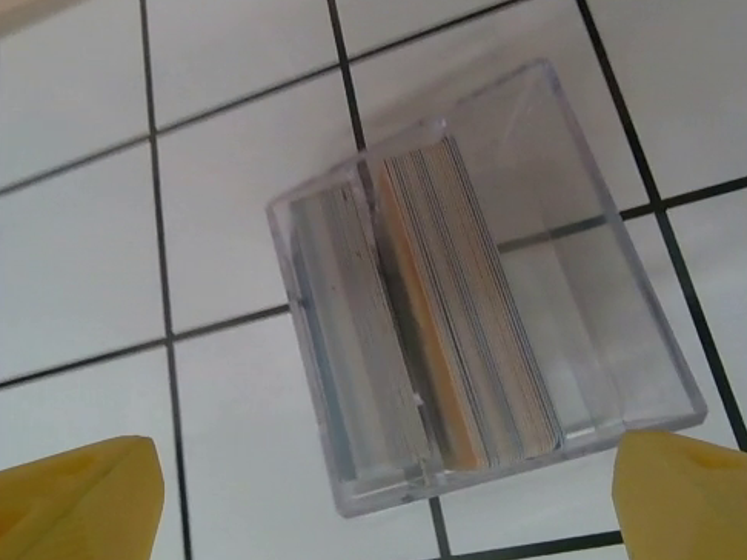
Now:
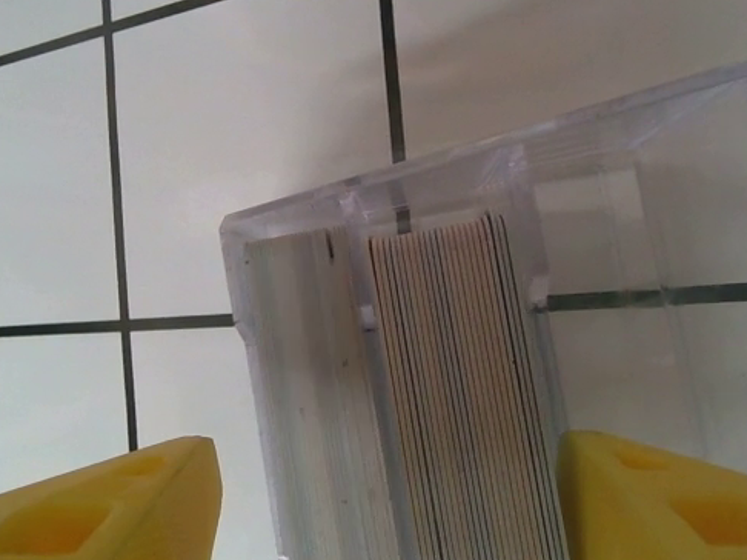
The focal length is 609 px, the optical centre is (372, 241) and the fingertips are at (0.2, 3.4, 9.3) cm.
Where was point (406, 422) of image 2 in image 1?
[422, 268]
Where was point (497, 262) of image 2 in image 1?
[454, 160]
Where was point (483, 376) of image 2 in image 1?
[463, 235]
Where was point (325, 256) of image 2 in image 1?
[341, 199]
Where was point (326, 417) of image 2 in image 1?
[350, 290]
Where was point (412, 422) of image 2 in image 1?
[426, 268]
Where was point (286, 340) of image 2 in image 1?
[320, 251]
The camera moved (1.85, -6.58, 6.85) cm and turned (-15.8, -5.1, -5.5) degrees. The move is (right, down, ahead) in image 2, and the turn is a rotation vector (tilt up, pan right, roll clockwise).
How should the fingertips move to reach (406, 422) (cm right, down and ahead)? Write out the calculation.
In image 1: (422, 268)
Lens distortion: small
Without the rotation = (422, 268) rotated by (15.8, 5.1, 5.5) degrees = (485, 105)
Shift in y = 105 − 422 = -317 px
Pixels from centre = 105 − 241 = -136 px
Depth = (focal length × move down − pixels from centre × move ahead) / shift = (609 × (-6.58) − (-136) × 6.85) / (-317) = (-4007.22 − (-931.6)) / (-317) = -3075.62 / (-317) = 9.7 cm
Right of the camera = (x − centre x) × depth / focal length = (406 − 372) × 9.7 / 609 = 0.5 cm
Down from the camera = (y − centre y) × depth / focal length = (422 − 241) × 9.7 / 609 = 2.9 cm
Offset = (right, down, depth) − fingertips = (0.5, 2.9, 9.7) − (0.2, 3.4, 9.3) = (0.3, -0.5, 0.4) cm
If I closed now, would that point be between the fingertips? maybe
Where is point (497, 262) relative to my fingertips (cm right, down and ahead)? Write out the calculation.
In image 1: (454, 160)
Lens distortion: small
Without the rotation = (454, 160) rotated by (15.8, 5.1, 5.5) degrees = (536, -13)
Shift in y = -13 − 262 = -275 px
Pixels from centre = -13 − 241 = -254 px
Depth = (focal length × move down − pixels from centre × move ahead) / shift = (609 × (-6.58) − (-254) × 6.85) / (-275) = (-4007.22 − (-1739.9)) / (-275) = -2267.32 / (-275) = 8.2 cm
Right of the camera = (x − centre x) × depth / focal length = (497 − 372) × 8.2 / 609 = 1.7 cm
Down from the camera = (y − centre y) × depth / focal length = (262 − 241) × 8.2 / 609 = 0.3 cm
Offset = (right, down, depth) − fingertips = (1.7, 0.3, 8.2) − (0.2, 3.4, 9.3) = (1.5, -3.1, -1.1) cm
If I closed now, would that point be between the fingertips? no
